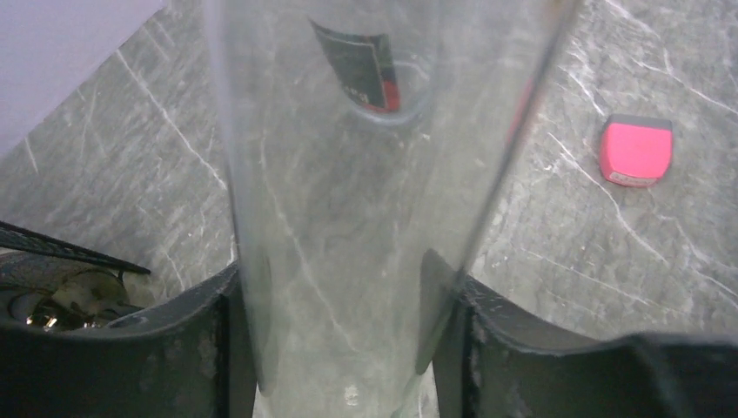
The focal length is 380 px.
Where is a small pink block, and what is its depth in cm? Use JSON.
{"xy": [636, 135], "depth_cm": 28.3}
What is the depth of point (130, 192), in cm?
37.8
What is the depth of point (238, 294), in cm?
9.4
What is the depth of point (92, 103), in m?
0.445
